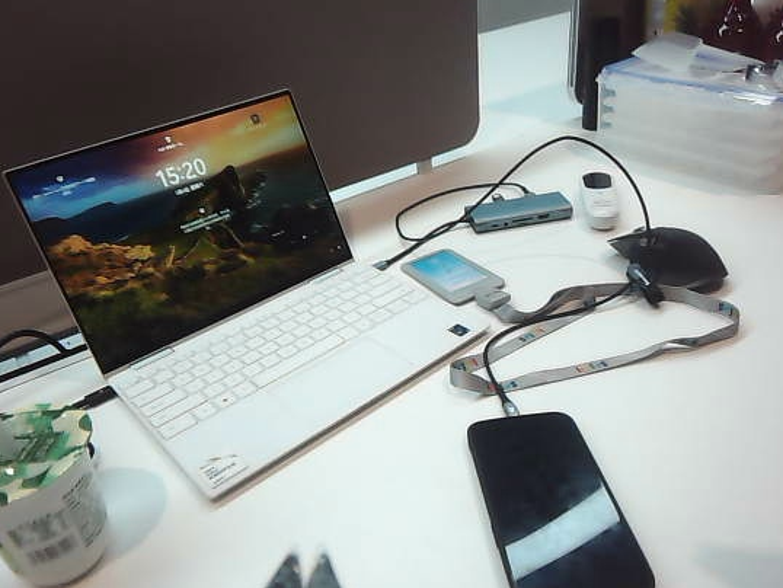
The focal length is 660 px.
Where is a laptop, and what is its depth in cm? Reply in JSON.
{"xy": [230, 315], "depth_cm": 68.2}
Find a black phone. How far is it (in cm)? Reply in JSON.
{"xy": [572, 558], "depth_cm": 39.6}
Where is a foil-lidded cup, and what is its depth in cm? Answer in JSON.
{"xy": [32, 502], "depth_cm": 37.6}
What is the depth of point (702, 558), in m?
0.395
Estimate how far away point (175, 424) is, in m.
0.545
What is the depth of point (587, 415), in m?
0.510
